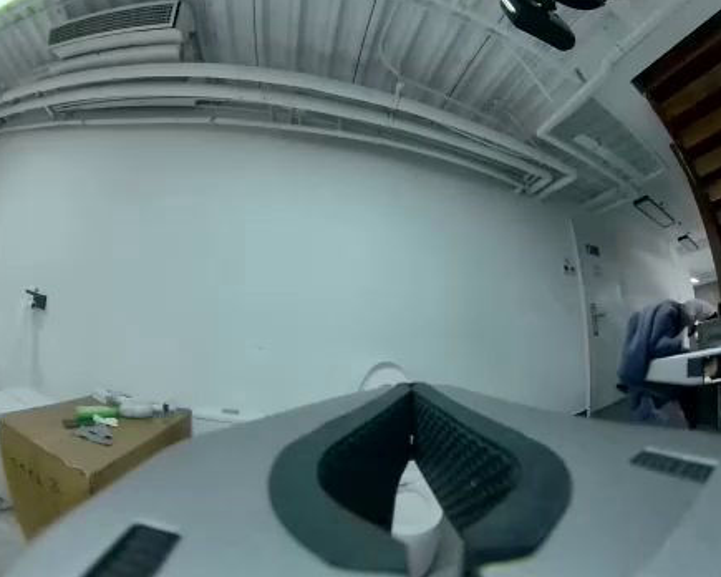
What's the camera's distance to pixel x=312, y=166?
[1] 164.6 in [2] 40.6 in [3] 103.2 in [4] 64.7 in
4
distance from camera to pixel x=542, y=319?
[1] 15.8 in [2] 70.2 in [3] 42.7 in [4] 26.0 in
2
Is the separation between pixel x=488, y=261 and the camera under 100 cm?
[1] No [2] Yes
1
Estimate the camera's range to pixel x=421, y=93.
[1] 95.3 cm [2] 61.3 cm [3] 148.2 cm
3
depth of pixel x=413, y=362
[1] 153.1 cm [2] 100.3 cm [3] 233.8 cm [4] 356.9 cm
1
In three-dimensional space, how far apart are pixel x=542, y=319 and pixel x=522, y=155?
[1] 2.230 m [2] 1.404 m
2
